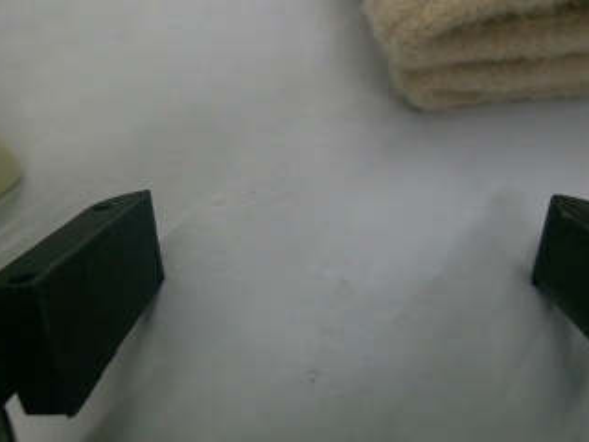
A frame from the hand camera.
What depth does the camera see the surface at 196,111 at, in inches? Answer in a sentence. The surface at 196,111 lies at roughly 5 in from the camera.
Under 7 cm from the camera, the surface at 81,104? no
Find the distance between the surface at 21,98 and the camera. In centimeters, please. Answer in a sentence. The distance between the lens and the surface at 21,98 is 12 cm.
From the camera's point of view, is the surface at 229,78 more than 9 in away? no
